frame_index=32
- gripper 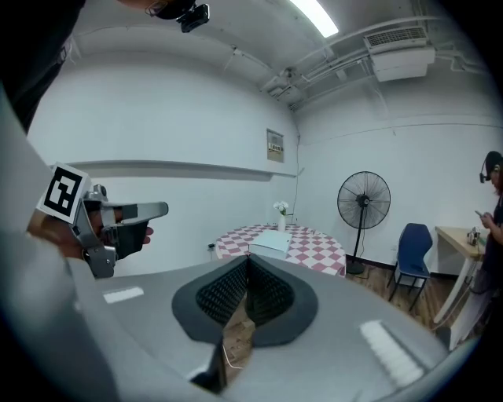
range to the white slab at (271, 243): 0.75 metres.
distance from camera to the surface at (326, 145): 1.78 metres.
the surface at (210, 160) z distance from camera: 1.31 metres.
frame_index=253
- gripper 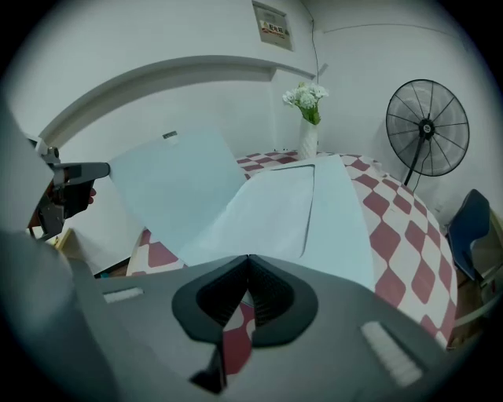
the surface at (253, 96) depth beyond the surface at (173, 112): 0.24 metres.
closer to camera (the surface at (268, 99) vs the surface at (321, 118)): The surface at (268, 99).
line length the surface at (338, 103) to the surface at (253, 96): 1.00 metres.
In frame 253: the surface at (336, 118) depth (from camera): 1.07 metres.
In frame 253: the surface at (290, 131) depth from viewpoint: 1.19 metres.
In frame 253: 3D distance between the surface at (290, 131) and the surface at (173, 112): 1.14 metres.
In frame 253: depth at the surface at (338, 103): 0.96 metres.
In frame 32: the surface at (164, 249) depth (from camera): 1.17 metres.
